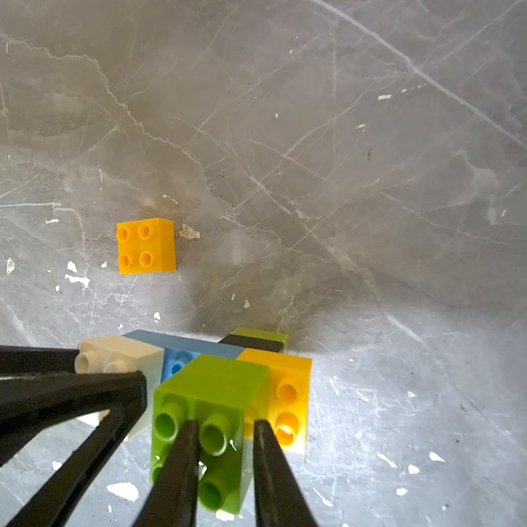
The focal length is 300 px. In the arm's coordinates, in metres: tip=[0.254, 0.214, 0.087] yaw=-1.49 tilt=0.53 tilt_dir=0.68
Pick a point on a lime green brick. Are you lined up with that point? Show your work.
Lime green brick: pixel (246, 332)
Spot straight below the gripper: (225, 435)
Error right in the image: about -0.012 m, after correcting for the viewing angle (in raw pixels, the point is right of the landing spot)
Error up in the image: about 0.011 m
Image right, in the arm's axes = (cos(yaw), sin(yaw)) = (cos(-1.49), sin(-1.49)) = (0.081, -0.997)
Image up, in the arm's axes = (-sin(yaw), cos(yaw)) = (0.997, 0.081)
Move = error right * image right + error up * image up = -0.012 * (0.081, -0.997) + 0.011 * (0.997, 0.081) = (0.010, 0.013) m
Target = tip + move = (0.254, 0.214) + (0.010, 0.013) = (0.264, 0.227) m
Distance to move = sqrt(0.010^2 + 0.013^2) = 0.016 m
Lined up (within 0.02 m)? 0.016 < 0.02, so yes
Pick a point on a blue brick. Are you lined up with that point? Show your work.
Blue brick: pixel (182, 349)
Spot straight below the gripper: (225, 435)
Error right in the image: about -0.031 m
Error up in the image: about 0.013 m
Image right, in the arm's axes = (cos(yaw), sin(yaw)) = (cos(-1.49), sin(-1.49)) = (0.081, -0.997)
Image up, in the arm's axes = (-sin(yaw), cos(yaw)) = (0.997, 0.081)
Move = error right * image right + error up * image up = -0.031 * (0.081, -0.997) + 0.013 * (0.997, 0.081) = (0.010, 0.032) m
Target = tip + move = (0.254, 0.214) + (0.010, 0.032) = (0.264, 0.246) m
Distance to move = sqrt(0.010^2 + 0.032^2) = 0.034 m
Lined up (within 0.02 m)? 0.034 >= 0.02, so no
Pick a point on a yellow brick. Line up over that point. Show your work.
Yellow brick: pixel (146, 237)
Spot straight below the gripper: (225, 435)
Error right in the image: about -0.068 m
Error up in the image: about 0.061 m
Image right, in the arm's axes = (cos(yaw), sin(yaw)) = (cos(-1.49), sin(-1.49)) = (0.081, -0.997)
Image up, in the arm's axes = (-sin(yaw), cos(yaw)) = (0.997, 0.081)
Move = error right * image right + error up * image up = -0.068 * (0.081, -0.997) + 0.061 * (0.997, 0.081) = (0.055, 0.073) m
Target = tip + move = (0.254, 0.214) + (0.055, 0.073) = (0.309, 0.287) m
Distance to move = sqrt(0.055^2 + 0.073^2) = 0.091 m
Lined up already (within 0.02 m)? 0.091 >= 0.02, so no
